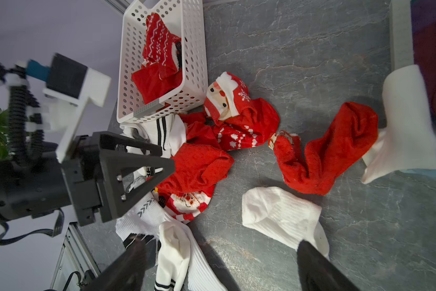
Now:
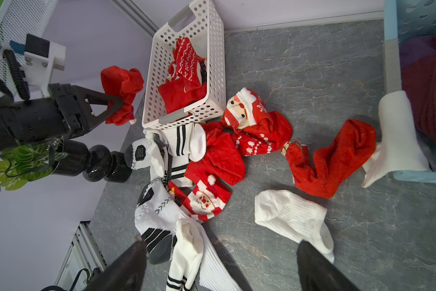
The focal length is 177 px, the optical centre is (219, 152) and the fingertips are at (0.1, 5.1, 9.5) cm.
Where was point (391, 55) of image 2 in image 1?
[399, 19]
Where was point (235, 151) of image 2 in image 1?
[218, 146]
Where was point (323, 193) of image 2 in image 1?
[316, 191]
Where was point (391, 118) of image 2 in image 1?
[400, 102]
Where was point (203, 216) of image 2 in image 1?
[188, 215]
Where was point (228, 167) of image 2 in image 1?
[212, 163]
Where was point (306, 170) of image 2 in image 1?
[296, 169]
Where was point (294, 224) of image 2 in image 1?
[285, 225]
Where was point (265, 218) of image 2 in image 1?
[253, 221]
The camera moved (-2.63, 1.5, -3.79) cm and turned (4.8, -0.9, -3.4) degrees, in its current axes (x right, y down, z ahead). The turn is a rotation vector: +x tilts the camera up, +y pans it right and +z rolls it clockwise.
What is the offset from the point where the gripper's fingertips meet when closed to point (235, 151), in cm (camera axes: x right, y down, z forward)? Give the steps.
Match in image 1: (218, 146)
Lens distortion: small
Without the rotation = (218, 146) rotated by (-4.8, 0.9, 3.4) degrees = (221, 161)
Parallax in x = 221 - 235 = -14 px
Pixels from centre = 221 - 219 = 2 px
Depth = (focal length × move right - pixels from centre × move ahead) / parallax = (177 × (-2.63) - 2 × (-3.79)) / (-14) = (-465.51 - (-7.58)) / (-14) = -457.93 / (-14) = 32.7 cm
Right of the camera = (x - centre x) × depth / focal length = (235 - 219) × 32.7 / 177 = 3.0 cm
Down from the camera = (y - centre y) × depth / focal length = (151 - 152) × 32.7 / 177 = -0.2 cm
Offset = (right, down, depth) - fingertips = (3.0, -0.2, 32.7) - (0.1, 5.1, 9.5) = (2.9, -5.3, 23.2) cm
Between the fingers? no
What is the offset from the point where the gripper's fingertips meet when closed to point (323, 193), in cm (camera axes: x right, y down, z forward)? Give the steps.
Match in image 1: (316, 191)
Lens distortion: small
Without the rotation = (316, 191) rotated by (-4.8, 0.9, 3.4) degrees = (319, 213)
Parallax in y = 213 - 193 = 20 px
Pixels from centre = 213 - 152 = 61 px
Depth = (focal length × move down - pixels from centre × move ahead) / parallax = (177 × 1.5 - 61 × (-3.79)) / 20 = (265.5 - (-231.19)) / 20 = 496.69 / 20 = 24.8 cm
Right of the camera ≈ 14.5 cm
Down from the camera ≈ 5.4 cm
Offset = (right, down, depth) - fingertips = (14.5, 5.4, 24.8) - (0.1, 5.1, 9.5) = (14.4, 0.3, 15.3) cm
Between the fingers? no
